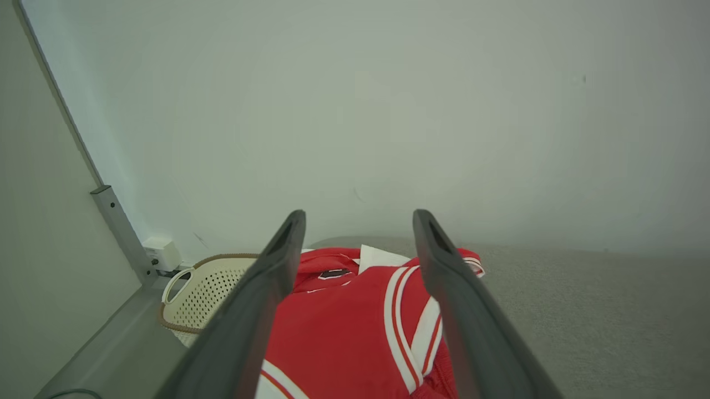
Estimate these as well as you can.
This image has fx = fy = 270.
Comparing the point at (564,40) with the point at (530,151), the nearer to the camera is the point at (564,40).
The direct distance between the point at (59,149) and the point at (530,151) works out to 89.6 cm.
From the look of it, the point at (76,221) is 52.9 cm from the camera.
Along the camera's viewing axis, the point at (129,18) is 46.1 cm out.
